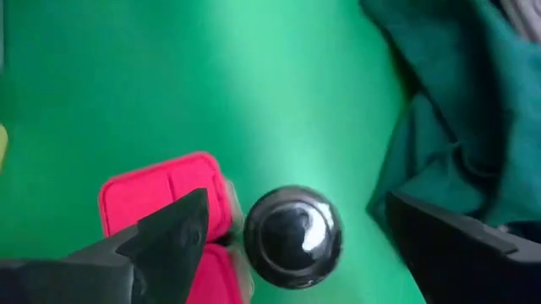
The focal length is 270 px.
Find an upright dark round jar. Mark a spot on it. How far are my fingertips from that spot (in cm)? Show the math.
Where the fingertips would meet: at (300, 200), depth ≈ 10.9 cm
Upright dark round jar: at (292, 236), depth ≈ 11.9 cm
Ahead = object depth − fingertip depth = 11.9 − 10.9 = 1.0 cm
Right of the fingertips ≈ -0.2 cm
Down from the fingertips ≈ 1.7 cm
Straight-line distance = √(ahead² + right² + down²) = √(1.0² + (-0.2)² + 1.7²) = 2.0 cm
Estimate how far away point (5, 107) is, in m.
0.251
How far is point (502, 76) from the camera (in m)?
0.183
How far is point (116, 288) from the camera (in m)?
0.052
